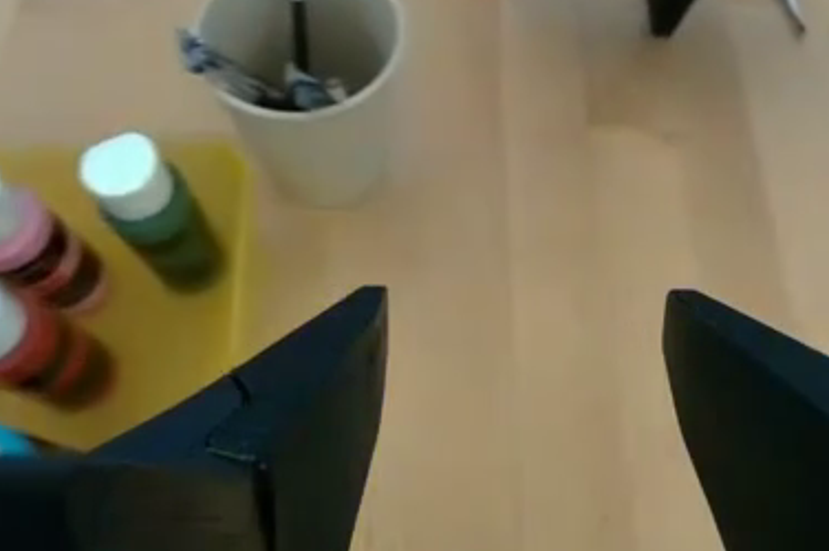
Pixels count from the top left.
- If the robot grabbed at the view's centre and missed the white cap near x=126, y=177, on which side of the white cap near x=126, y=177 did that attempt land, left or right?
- Right.
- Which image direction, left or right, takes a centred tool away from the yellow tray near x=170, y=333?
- Right.
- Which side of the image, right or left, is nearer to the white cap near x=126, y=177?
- Left.
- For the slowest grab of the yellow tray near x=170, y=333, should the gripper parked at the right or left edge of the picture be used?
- Right.
